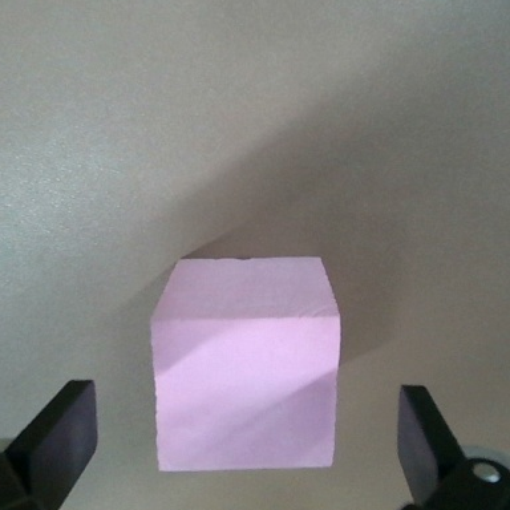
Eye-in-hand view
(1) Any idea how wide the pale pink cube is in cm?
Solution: ~6.2 cm
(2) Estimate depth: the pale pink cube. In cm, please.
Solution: ~17.3 cm
